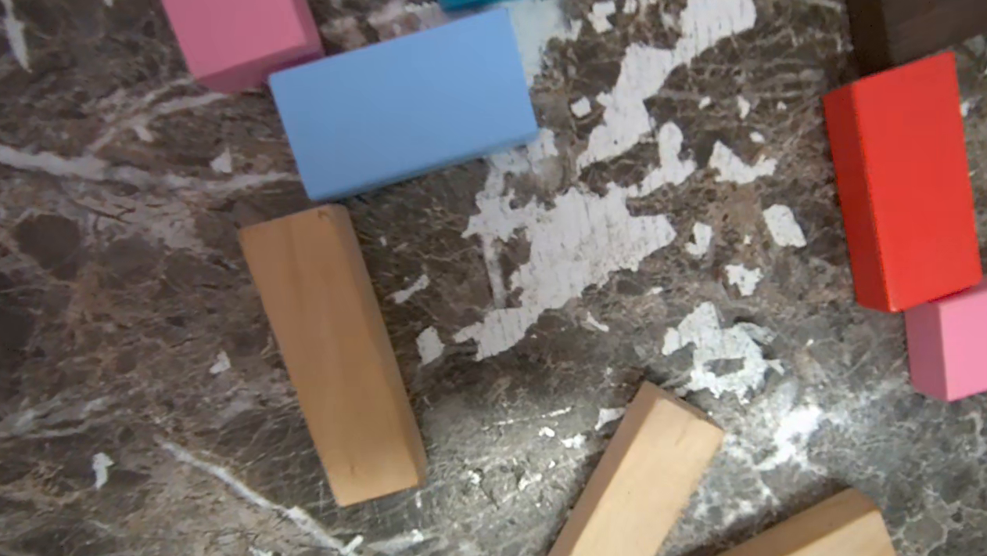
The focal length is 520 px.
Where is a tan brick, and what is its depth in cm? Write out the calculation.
Pixel: (332, 356)
Edge pixels: (290, 214), (383, 495)
Size in pixels = sqrt((383 - 290)**2 + (495 - 214)**2) = 296 px
Real size ~ 7.5 cm
Depth = focal length * real size / size in pixels = 520 * 7.5 / 296 = 13.2 cm
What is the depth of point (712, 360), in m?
0.163
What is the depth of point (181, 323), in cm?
14.8
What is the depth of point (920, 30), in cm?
13.6
